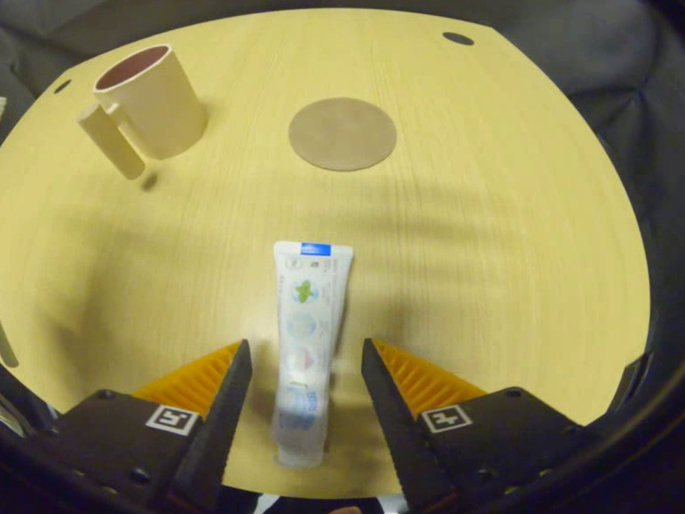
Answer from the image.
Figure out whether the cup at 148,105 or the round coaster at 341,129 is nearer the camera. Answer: the cup
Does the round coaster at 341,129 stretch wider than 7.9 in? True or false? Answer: false
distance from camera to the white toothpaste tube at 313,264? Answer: about 16.2 cm
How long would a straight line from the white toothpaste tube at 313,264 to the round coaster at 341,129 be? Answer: about 13.5 cm
